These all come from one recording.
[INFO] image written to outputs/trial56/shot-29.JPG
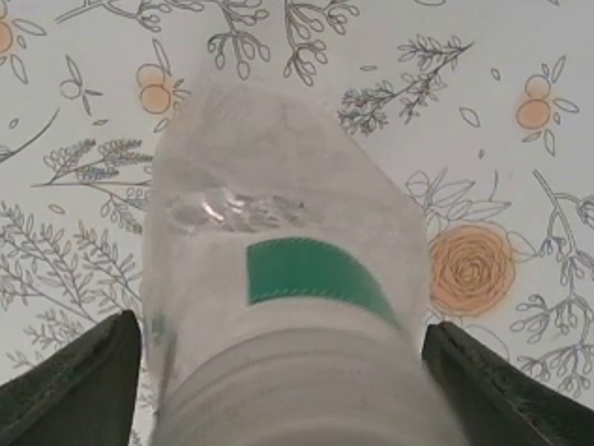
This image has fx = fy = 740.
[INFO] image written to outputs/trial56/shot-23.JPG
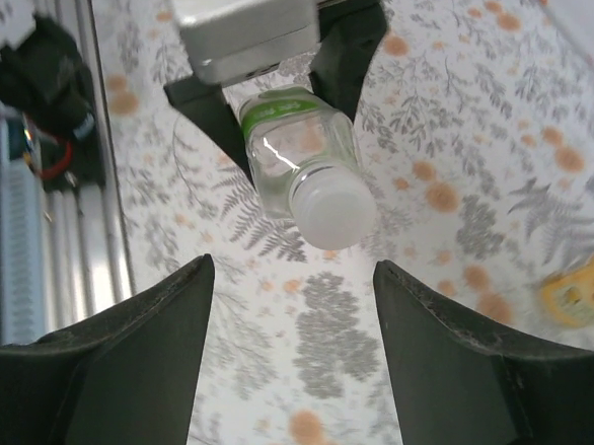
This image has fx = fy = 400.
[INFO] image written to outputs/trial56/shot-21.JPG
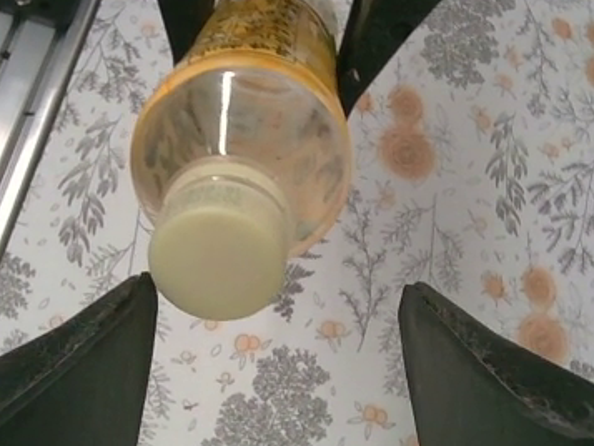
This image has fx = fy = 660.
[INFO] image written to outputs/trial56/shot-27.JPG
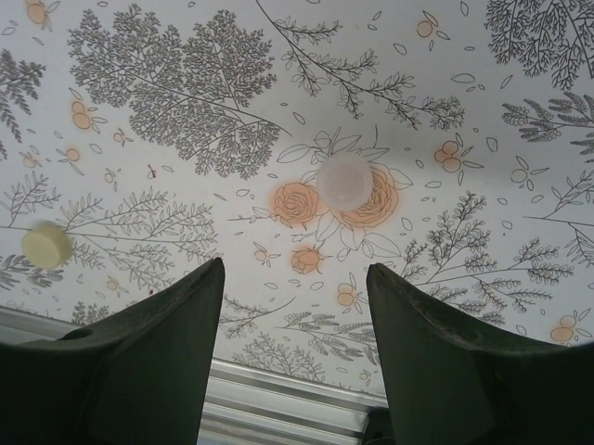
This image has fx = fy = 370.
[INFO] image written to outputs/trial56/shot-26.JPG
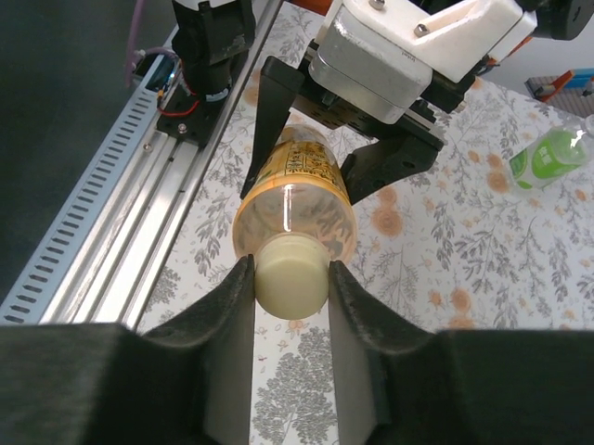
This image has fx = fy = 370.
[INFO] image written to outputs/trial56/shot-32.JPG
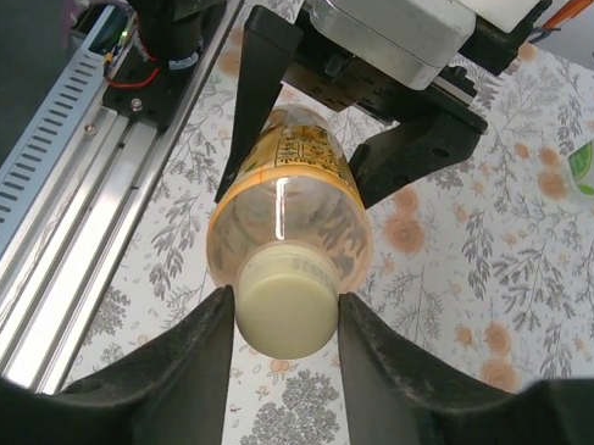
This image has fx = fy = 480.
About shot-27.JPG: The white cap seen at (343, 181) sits 20.8cm from the camera.
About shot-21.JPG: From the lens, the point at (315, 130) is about 16.9cm away.
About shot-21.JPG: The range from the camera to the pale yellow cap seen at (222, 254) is 13.6cm.
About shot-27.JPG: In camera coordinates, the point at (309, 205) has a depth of 22.3cm.
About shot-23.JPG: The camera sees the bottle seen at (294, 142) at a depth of 18.4cm.
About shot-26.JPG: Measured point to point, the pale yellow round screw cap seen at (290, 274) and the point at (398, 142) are 10.9cm apart.
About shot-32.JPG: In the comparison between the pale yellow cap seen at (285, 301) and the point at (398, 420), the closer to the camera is the point at (398, 420).
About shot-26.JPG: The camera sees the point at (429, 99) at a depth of 14.4cm.
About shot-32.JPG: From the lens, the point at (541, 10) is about 13.4cm away.
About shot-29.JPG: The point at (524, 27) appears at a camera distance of 26.8cm.
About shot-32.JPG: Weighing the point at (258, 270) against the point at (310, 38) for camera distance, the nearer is the point at (258, 270).
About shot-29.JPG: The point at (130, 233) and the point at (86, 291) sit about 2.9cm from each other.
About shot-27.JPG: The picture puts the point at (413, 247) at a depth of 22.4cm.
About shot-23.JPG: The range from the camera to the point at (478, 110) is 55.8cm.
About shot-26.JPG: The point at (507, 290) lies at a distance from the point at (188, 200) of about 45.0cm.
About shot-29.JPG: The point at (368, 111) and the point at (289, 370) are 19.2cm apart.
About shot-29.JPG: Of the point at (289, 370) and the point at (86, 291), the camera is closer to the point at (289, 370).
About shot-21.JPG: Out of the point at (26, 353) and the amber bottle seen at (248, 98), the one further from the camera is the amber bottle seen at (248, 98).
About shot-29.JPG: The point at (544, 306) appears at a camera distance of 30.1cm.
